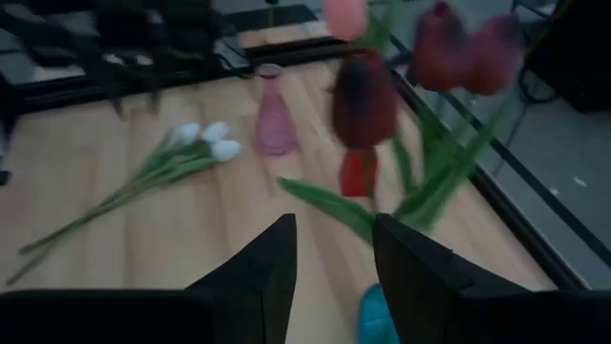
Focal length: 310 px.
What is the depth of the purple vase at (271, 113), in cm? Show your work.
True size ≈ 14.7 cm
Edge pixels: (263, 65), (279, 155)
Apparent size = √((279 - 263)² + (155 - 65)²) = 91 px
Distance from the camera = focal length × true size / apparent size = 310 × 14.7 / 91 = 50.1 cm
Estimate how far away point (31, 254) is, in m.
0.40
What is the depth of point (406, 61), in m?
0.66
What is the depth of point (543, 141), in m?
1.73
